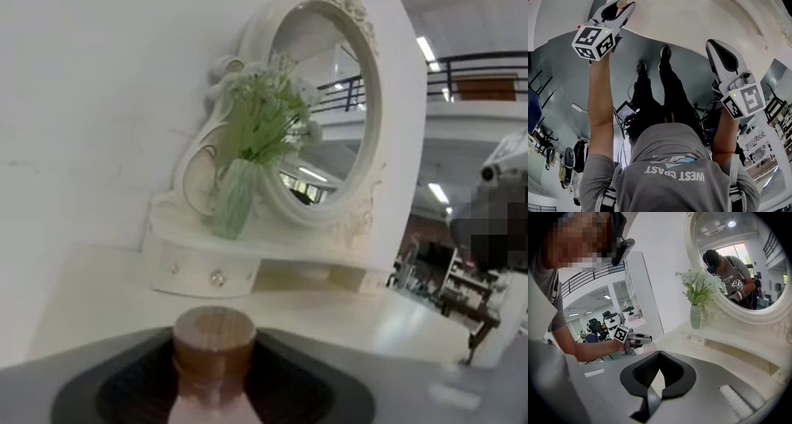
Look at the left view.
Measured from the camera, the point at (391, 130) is 78.8 centimetres away.
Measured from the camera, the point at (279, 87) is 31.5 centimetres away.
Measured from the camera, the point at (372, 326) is 44.0 centimetres away.
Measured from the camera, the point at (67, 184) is 29.1 centimetres away.
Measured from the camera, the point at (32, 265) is 26.7 centimetres away.
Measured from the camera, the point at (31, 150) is 24.0 centimetres away.
